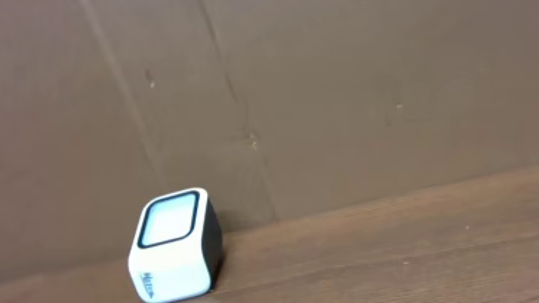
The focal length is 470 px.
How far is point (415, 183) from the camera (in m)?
0.626
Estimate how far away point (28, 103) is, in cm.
63.5
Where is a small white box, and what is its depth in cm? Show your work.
Position in the image: (174, 255)
Endpoints: (130, 257), (221, 235)
Size in pixels = sqrt((221 - 130)^2 + (257 - 235)^2) = 94 px
Actual size: about 11.1 cm
Depth = focal length * actual size / size in pixels = 470 * 11.1 / 94 = 55.5 cm
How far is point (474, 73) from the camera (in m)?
0.558
